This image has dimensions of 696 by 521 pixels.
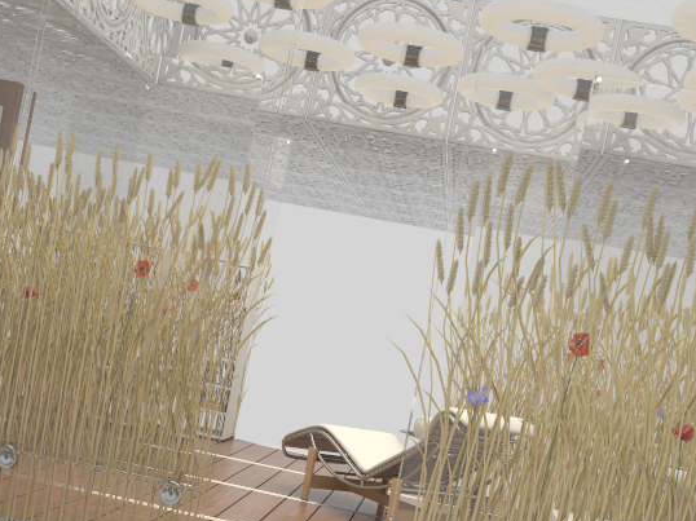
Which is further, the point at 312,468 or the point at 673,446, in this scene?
the point at 312,468

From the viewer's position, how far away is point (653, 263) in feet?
11.0

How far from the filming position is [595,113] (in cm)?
340

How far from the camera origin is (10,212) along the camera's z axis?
4.84m

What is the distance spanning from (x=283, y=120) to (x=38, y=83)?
530 centimetres

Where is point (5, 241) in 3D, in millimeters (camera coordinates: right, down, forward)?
(-1459, -84, 4835)

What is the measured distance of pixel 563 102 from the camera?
341cm

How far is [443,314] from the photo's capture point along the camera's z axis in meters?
3.39

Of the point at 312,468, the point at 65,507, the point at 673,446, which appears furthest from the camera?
the point at 312,468

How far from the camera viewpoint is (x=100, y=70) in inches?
191

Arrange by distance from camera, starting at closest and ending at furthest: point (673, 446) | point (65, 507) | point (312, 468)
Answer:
point (673, 446) → point (65, 507) → point (312, 468)

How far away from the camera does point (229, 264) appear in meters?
4.74

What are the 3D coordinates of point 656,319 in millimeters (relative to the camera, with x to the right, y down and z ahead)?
(880, 173, 3334)

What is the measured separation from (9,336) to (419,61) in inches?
162

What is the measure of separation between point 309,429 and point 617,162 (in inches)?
169

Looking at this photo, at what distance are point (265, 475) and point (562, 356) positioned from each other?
4911 mm

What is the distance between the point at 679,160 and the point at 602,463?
89 centimetres

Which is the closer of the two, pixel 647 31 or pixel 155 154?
pixel 647 31

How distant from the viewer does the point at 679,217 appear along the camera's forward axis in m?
3.35

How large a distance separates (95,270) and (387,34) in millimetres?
3358

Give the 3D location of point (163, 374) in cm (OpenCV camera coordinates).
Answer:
(-77, 47, 473)

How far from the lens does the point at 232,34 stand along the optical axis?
15.8ft

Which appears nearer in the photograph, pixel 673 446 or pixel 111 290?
pixel 673 446
